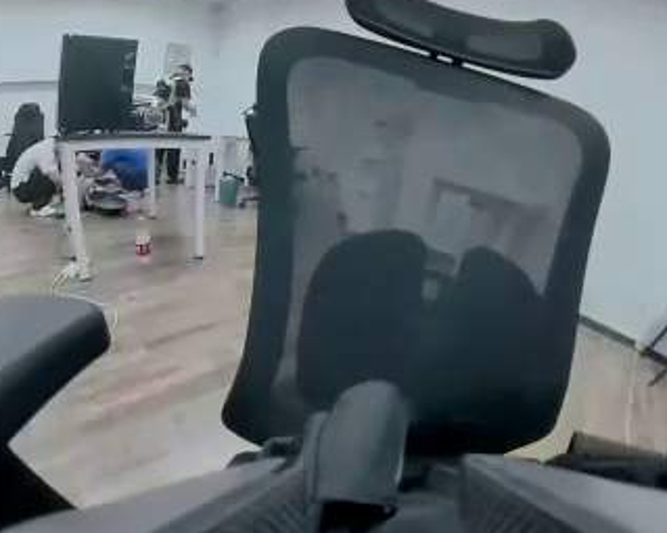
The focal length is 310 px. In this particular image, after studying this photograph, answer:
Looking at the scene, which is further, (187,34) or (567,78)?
(187,34)

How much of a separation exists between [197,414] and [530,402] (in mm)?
953

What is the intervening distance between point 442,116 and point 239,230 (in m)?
2.51

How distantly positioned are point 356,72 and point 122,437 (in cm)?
108.2

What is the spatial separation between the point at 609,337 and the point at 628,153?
1.37 m

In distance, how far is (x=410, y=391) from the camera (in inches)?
14.36

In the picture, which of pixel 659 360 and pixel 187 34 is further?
pixel 187 34

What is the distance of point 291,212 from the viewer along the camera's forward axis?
0.37 metres

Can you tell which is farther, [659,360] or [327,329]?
[659,360]

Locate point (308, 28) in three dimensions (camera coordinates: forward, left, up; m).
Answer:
(0.392, 0.043, 0.332)

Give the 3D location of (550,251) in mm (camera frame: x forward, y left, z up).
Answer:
(379, -301, 26)

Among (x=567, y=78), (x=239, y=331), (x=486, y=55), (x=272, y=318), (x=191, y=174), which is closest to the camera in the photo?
(x=272, y=318)

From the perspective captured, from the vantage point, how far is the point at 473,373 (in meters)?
0.37

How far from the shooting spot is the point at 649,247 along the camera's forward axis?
62.44 inches

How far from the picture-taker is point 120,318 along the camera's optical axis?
1.33 metres

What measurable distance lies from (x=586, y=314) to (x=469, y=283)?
239.0 centimetres

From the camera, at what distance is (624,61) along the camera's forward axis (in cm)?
151.9

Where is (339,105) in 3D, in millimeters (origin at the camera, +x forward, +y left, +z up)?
(389, -4, 208)

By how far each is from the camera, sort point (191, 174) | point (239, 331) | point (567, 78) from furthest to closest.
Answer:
1. point (191, 174)
2. point (567, 78)
3. point (239, 331)

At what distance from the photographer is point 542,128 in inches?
15.83

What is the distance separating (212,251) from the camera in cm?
219.6

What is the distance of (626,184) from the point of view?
1664 mm

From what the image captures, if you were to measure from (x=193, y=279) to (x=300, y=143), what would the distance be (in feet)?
5.33
